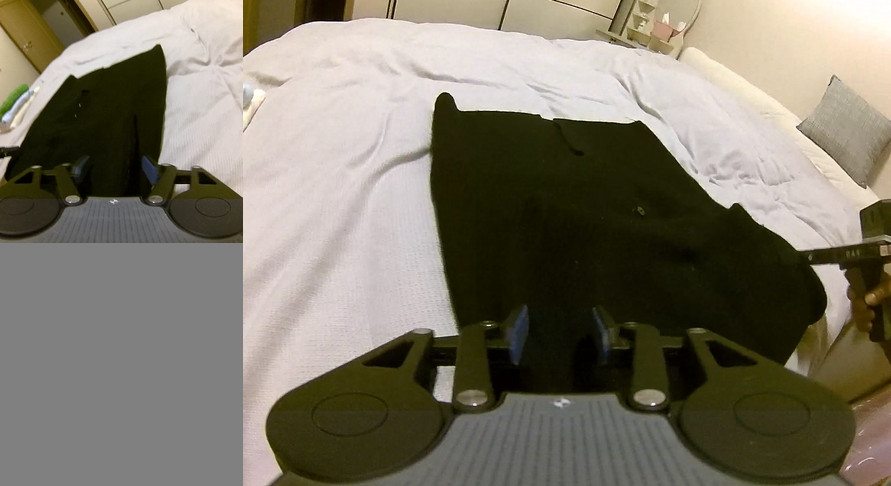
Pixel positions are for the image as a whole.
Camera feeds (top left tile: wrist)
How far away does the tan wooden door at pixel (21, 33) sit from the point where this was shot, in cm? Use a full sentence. The estimated depth of the tan wooden door at pixel (21, 33) from the camera is 127.2 cm.
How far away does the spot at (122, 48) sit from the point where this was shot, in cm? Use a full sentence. The estimated depth of the spot at (122, 48) from the camera is 51.1 cm.
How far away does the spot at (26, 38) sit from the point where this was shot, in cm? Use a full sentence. The estimated depth of the spot at (26, 38) from the camera is 134.2 cm.
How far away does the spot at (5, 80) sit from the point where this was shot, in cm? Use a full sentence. The estimated depth of the spot at (5, 80) from the camera is 130.9 cm.
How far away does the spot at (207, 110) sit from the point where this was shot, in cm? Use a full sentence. The estimated depth of the spot at (207, 110) from the camera is 18.7 cm.
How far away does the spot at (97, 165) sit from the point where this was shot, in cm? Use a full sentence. The estimated depth of the spot at (97, 165) from the camera is 19.8 cm.
